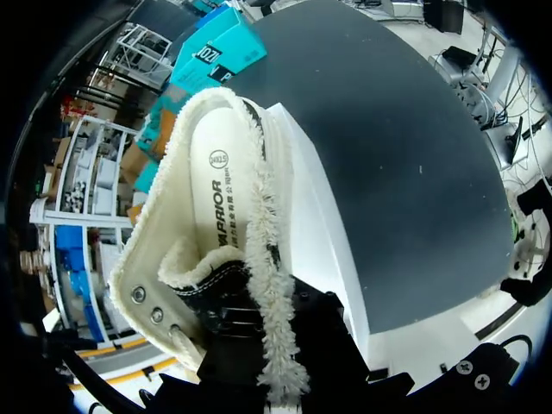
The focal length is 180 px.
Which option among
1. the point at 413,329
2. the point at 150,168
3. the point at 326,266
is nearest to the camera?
the point at 326,266

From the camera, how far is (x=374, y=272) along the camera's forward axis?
0.262m

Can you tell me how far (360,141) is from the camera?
0.290 m

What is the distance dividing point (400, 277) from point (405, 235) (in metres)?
0.071

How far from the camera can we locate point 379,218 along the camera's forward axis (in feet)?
0.880

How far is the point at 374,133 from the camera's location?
10.96 inches

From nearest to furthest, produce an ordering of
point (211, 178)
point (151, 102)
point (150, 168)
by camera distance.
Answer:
point (211, 178) < point (150, 168) < point (151, 102)

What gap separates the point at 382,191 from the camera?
26.9 cm

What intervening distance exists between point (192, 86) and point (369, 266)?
27.06 inches

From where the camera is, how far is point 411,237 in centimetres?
24.0

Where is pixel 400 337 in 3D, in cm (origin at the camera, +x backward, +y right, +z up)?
(-21.9, 21.9, -23.1)

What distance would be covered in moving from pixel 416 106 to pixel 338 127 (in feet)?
0.580

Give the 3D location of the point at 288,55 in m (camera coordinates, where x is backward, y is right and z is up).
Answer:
(-0.379, 0.021, 0.447)

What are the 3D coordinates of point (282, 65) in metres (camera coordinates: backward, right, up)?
(-0.384, 0.004, 0.405)

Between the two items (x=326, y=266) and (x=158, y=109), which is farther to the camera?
(x=158, y=109)

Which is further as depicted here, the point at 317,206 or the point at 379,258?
the point at 379,258

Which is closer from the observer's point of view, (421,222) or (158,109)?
(421,222)

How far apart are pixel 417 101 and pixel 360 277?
0.360 meters

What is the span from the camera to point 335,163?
0.309 meters

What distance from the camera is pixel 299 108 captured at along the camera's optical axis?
0.349m

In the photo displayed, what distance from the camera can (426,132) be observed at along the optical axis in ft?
0.759

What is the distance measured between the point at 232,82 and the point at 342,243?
1.861 feet

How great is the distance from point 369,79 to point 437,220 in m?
0.312
